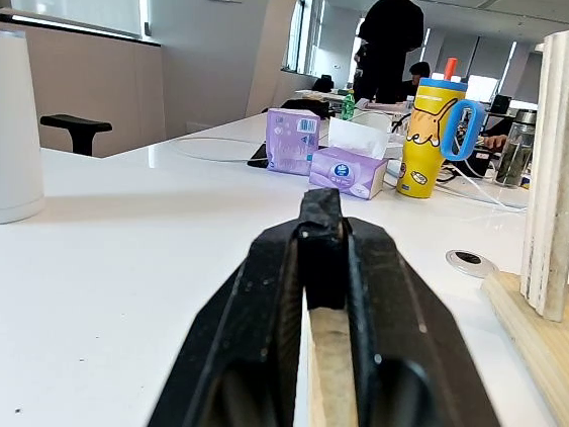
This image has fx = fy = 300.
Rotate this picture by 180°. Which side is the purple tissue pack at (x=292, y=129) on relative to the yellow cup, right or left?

right

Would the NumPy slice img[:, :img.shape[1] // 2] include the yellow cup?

no

